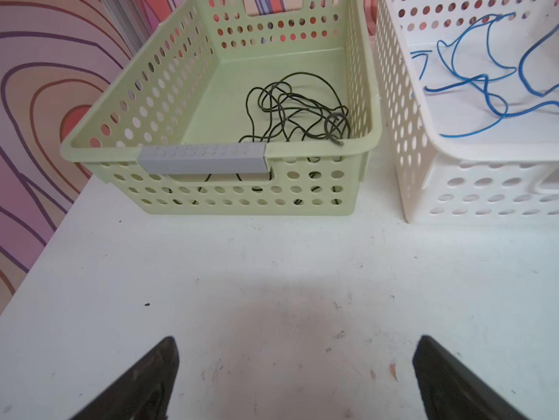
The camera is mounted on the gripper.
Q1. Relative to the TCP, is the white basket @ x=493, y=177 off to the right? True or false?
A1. True.

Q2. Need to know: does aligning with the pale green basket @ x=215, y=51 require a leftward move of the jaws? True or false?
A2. True.

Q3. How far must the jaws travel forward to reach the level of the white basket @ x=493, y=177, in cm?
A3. About 6.6 cm.

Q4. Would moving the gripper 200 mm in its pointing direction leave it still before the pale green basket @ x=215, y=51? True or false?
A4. True.

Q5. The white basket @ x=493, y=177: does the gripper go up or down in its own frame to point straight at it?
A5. Up.

